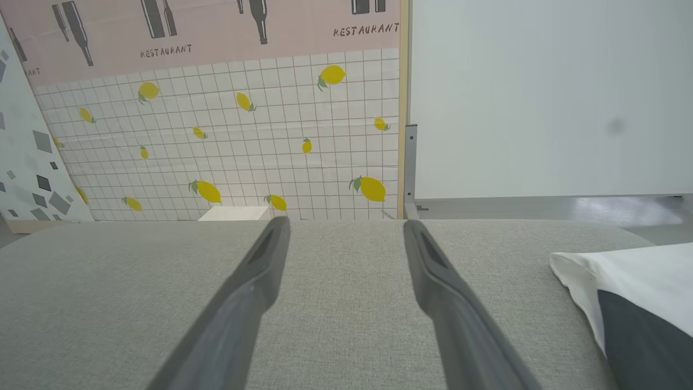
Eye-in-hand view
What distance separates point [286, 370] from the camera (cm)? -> 22.3 centimeters
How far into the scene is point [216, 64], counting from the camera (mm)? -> 790 millimeters
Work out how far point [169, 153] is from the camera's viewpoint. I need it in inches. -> 36.3 inches
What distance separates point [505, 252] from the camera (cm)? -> 35.4 centimeters
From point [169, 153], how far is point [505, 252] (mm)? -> 984 millimeters
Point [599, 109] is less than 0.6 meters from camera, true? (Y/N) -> N
